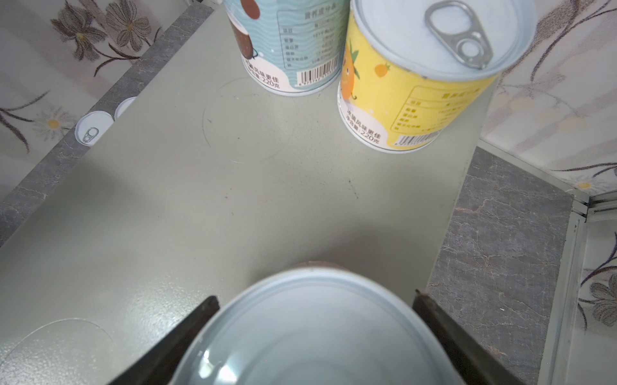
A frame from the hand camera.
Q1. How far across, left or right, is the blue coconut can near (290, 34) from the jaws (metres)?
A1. left 0.011 m

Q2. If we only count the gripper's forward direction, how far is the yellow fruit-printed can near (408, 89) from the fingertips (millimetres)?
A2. 35 mm

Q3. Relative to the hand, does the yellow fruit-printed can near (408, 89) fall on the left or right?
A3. right

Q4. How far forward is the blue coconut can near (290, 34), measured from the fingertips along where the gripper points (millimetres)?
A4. 66 mm

